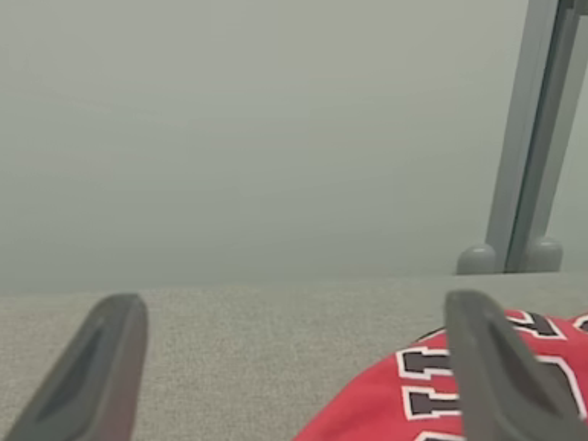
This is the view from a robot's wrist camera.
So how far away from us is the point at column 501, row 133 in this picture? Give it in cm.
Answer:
~71 cm.
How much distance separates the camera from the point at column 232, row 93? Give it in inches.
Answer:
~26 in.
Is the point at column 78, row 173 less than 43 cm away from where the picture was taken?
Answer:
Nope.
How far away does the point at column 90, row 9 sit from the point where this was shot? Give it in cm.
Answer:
~61 cm.
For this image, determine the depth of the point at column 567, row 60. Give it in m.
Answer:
~0.70 m.
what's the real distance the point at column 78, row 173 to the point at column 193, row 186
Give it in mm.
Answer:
~101 mm.
